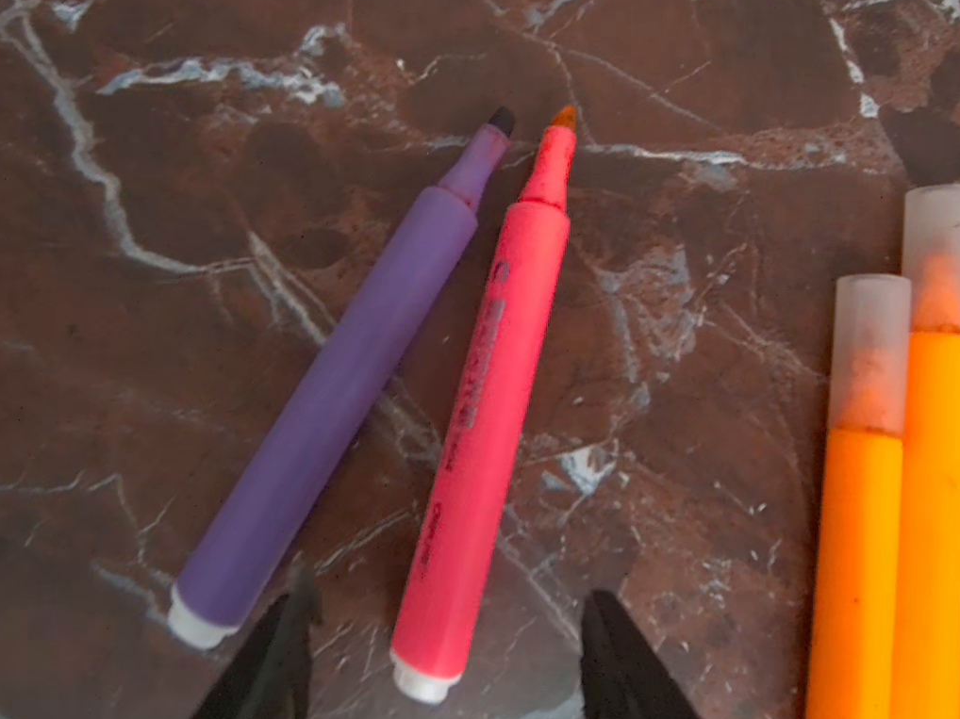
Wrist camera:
If a robot misplaced the uncapped pinkish-red pen at pixel 486,410 onto the uncapped purple pen at pixel 328,391's location, which direction in the image fixes it, right or left? right
Reading the image from left to right, which do you come to first, the uncapped purple pen at pixel 328,391 or the uncapped pinkish-red pen at pixel 486,410? the uncapped purple pen
